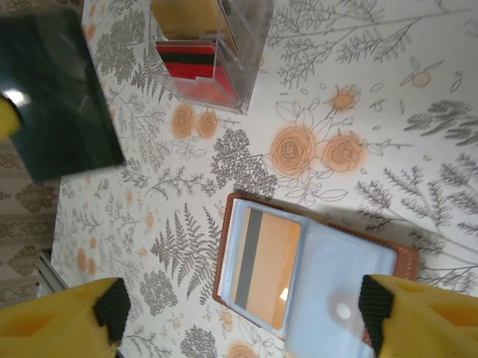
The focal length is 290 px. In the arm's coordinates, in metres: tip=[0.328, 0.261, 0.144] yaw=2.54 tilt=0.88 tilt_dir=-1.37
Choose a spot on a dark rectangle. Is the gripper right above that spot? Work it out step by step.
Dark rectangle: at (56, 98)
Where the gripper would land: (360, 252)
Offset right in the image: about -0.105 m
Offset up in the image: about 0.087 m
Image right, in the arm's axes = (cos(yaw), sin(yaw)) = (cos(2.54), sin(2.54)) = (-0.824, 0.566)
Image up, in the arm's axes = (-sin(yaw), cos(yaw)) = (-0.566, -0.824)
Move = offset right * image right + offset up * image up = -0.105 * (-0.824, 0.566) + 0.087 * (-0.566, -0.824) = (0.037, -0.131) m
Target = tip + move = (0.328, 0.261) + (0.037, -0.131) = (0.365, 0.130) m
Distance to move = sqrt(0.037^2 + (-0.131)^2) = 0.136 m
Lined up (within 0.02 m)? 0.136 >= 0.02, so no
